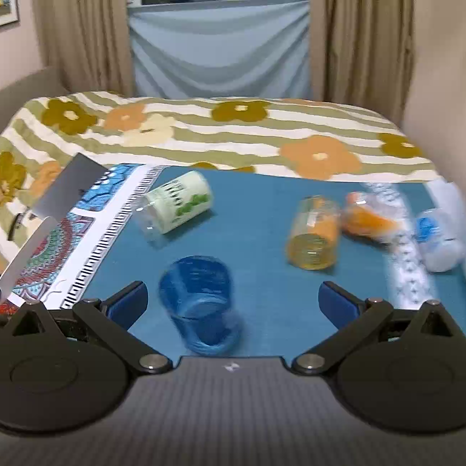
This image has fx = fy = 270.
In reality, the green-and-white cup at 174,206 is 6.2 cm wide.
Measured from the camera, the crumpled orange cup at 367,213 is 31.7 cm away.
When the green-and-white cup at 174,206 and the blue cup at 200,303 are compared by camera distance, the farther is the green-and-white cup.
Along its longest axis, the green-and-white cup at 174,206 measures 10.6 cm.
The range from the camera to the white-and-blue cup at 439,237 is 27.2 cm.
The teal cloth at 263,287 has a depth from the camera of 30.9 cm.
